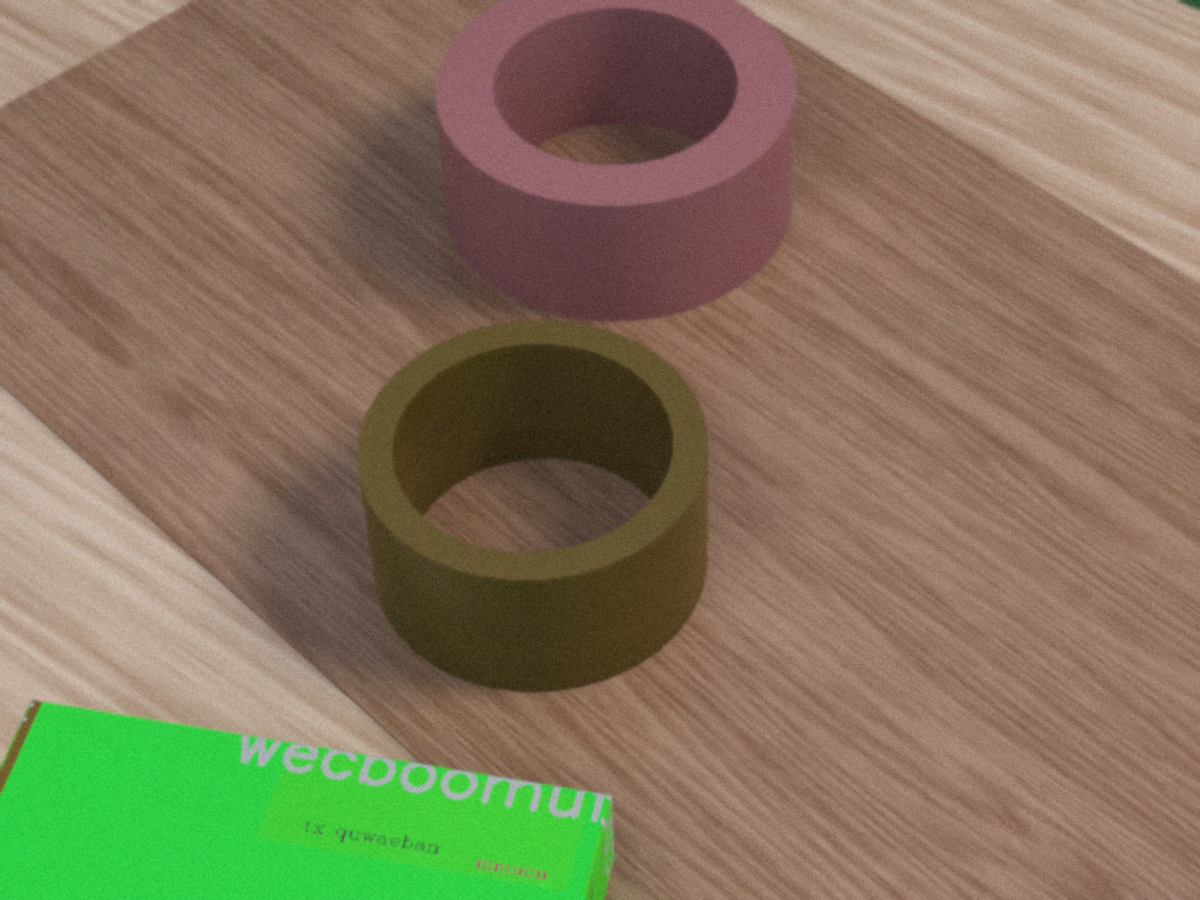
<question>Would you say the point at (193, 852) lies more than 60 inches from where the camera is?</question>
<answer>No</answer>
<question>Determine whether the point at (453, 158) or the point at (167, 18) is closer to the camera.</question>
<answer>The point at (453, 158)</answer>
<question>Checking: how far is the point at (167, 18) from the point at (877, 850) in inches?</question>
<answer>~16.3 inches</answer>
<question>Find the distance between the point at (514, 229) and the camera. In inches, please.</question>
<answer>~29.8 inches</answer>
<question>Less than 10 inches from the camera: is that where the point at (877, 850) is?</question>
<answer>No</answer>
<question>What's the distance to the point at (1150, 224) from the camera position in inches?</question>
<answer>~31.4 inches</answer>
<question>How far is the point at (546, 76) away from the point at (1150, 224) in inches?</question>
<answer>~7.9 inches</answer>
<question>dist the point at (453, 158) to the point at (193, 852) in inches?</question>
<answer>~9.8 inches</answer>
